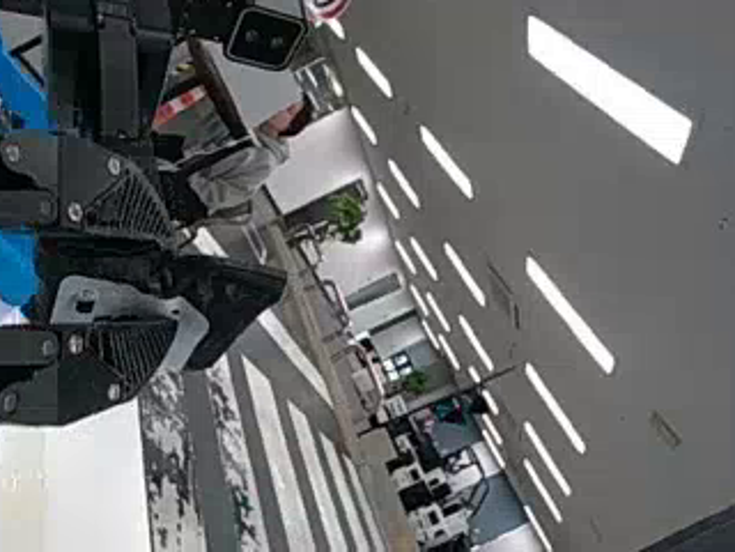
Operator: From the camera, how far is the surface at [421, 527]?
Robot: 8.83 meters
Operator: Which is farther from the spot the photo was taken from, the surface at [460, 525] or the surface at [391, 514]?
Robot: The surface at [460, 525]
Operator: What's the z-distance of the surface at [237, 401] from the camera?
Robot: 3.33 meters
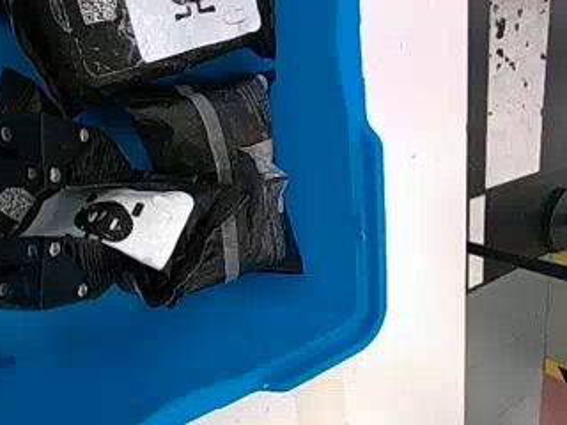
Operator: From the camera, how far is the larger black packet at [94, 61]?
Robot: 0.16 meters
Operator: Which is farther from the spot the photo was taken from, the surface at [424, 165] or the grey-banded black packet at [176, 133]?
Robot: The surface at [424, 165]
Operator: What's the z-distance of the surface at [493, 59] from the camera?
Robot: 1.57 meters
